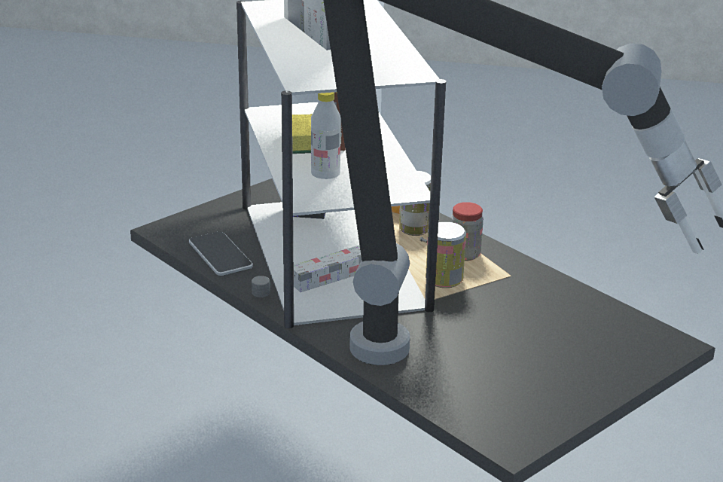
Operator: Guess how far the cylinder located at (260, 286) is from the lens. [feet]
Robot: 8.0
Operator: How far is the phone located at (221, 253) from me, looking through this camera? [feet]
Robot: 8.4
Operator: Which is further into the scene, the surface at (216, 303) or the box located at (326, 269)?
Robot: surface at (216, 303)
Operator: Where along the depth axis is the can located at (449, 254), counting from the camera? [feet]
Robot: 8.0
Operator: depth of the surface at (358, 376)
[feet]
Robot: 7.3
